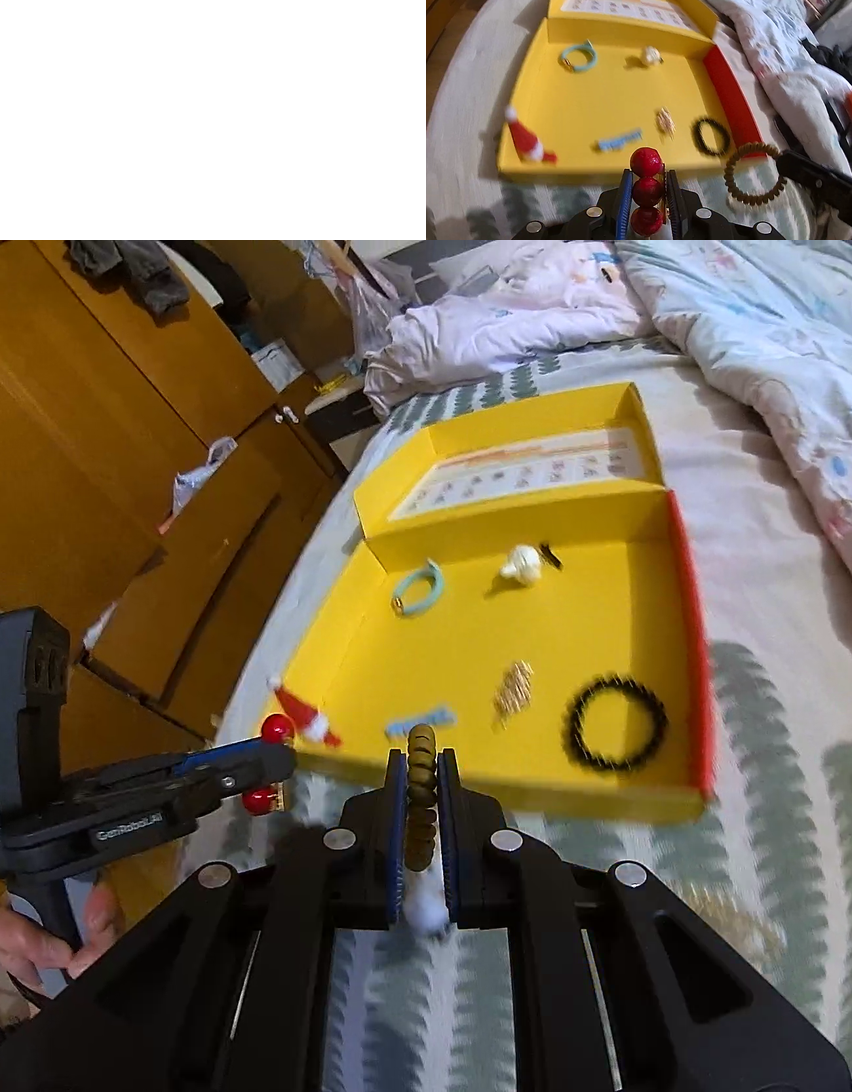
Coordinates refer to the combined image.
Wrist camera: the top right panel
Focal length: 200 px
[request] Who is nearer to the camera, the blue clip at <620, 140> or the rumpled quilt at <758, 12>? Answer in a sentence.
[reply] From the camera's viewpoint, the closer of the blue clip at <620, 140> and the rumpled quilt at <758, 12> is the blue clip.
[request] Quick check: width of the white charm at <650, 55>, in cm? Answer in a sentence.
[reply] The width across the white charm at <650, 55> works out to 3.3 cm.
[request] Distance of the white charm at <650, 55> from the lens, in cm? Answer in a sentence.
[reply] The estimated depth of the white charm at <650, 55> from the camera is 31.1 cm.
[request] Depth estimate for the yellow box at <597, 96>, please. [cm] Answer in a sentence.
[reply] The yellow box at <597, 96> is at a depth of 27.7 cm.
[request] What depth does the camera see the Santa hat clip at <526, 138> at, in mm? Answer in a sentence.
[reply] The Santa hat clip at <526, 138> is at a depth of 181 mm.
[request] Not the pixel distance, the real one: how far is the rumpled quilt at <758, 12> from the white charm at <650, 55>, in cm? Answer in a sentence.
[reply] The direct distance between the rumpled quilt at <758, 12> and the white charm at <650, 55> works out to 46.3 cm.
